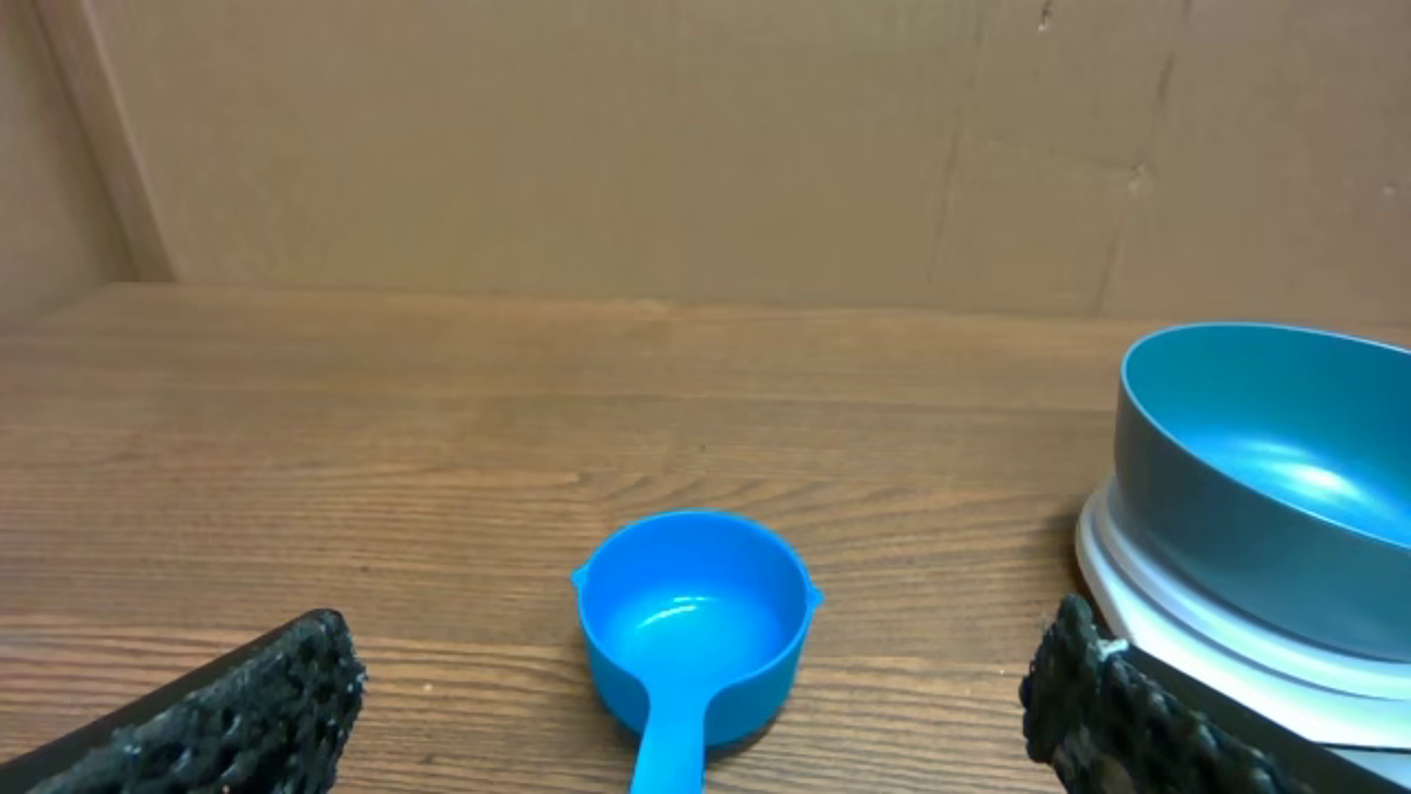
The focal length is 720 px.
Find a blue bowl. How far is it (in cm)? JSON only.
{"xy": [1266, 406], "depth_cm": 34.7}
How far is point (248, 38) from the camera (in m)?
0.53
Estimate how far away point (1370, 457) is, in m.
0.33
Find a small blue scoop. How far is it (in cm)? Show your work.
Pixel: (697, 594)
Edge pixels: (665, 514), (741, 737)
Span in pixels = √((741 − 665)² + (737 − 514)²) = 236 px
Actual span ≈ 9.1 cm
Distance from the camera = focal length × actual span / span in pixels = 720 × 9.1 / 236 = 27.8 cm
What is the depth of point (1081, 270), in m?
0.59
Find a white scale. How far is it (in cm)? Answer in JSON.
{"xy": [1330, 693], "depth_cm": 25.8}
